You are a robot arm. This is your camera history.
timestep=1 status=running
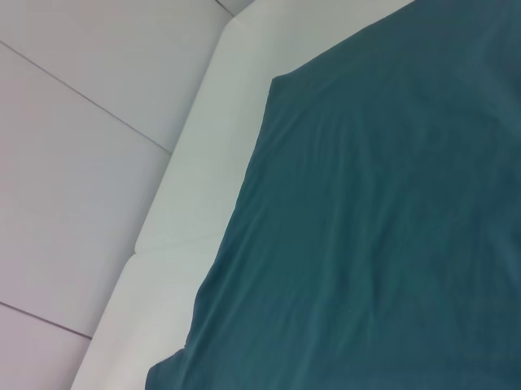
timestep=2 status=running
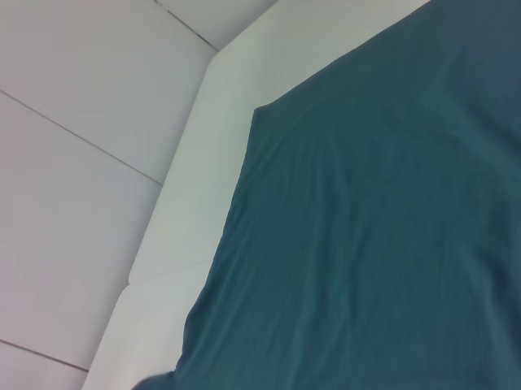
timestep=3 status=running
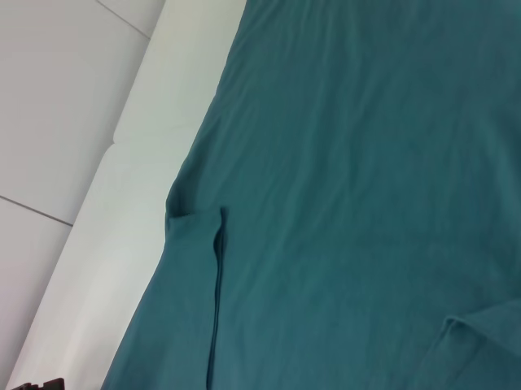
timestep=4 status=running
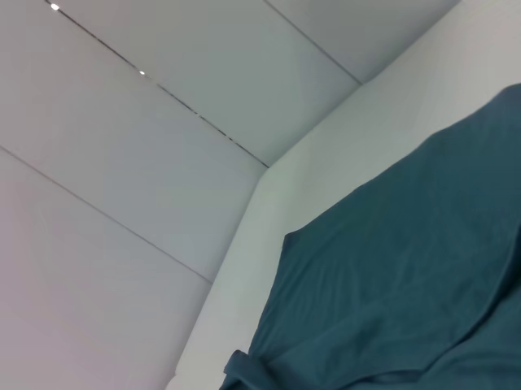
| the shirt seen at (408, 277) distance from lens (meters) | 0.495 |
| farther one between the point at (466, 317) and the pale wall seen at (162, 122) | pale wall seen at (162, 122) |
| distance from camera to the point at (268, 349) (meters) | 0.659 |
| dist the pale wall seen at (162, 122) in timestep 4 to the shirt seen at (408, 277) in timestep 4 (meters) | 0.856 |
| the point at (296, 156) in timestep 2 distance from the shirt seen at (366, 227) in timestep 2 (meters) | 0.196 |
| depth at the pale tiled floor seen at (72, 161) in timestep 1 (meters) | 0.866 |
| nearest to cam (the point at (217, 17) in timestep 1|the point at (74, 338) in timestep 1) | point at (74, 338) in timestep 1 |
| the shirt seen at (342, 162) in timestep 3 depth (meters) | 0.432 |
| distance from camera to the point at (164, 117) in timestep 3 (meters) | 0.745 |
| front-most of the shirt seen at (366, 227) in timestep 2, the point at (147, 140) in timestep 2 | shirt seen at (366, 227) in timestep 2 |
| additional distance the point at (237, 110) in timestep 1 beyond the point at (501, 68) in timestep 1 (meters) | 0.405 |
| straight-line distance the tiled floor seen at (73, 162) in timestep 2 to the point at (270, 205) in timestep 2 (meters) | 0.463 |
